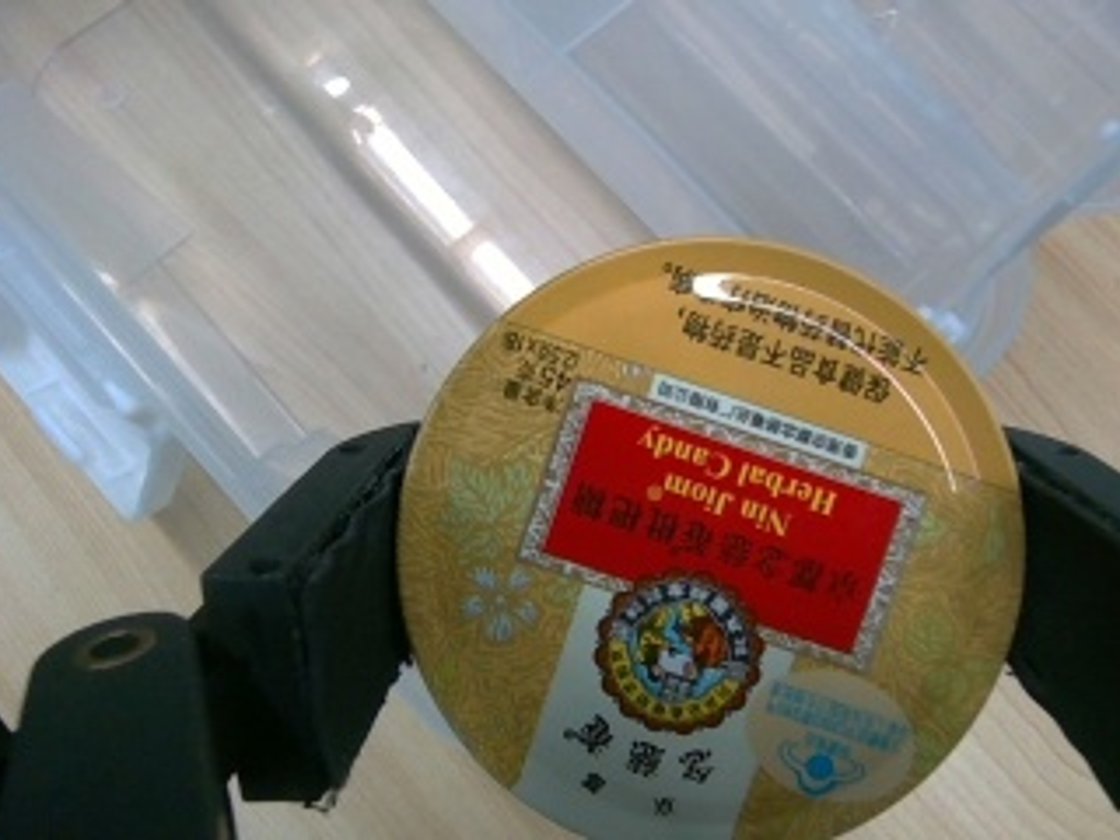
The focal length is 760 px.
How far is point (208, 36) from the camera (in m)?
0.295
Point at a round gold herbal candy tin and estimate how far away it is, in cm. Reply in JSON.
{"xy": [712, 561], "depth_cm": 7.9}
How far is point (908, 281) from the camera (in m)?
0.298
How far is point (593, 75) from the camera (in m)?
0.303
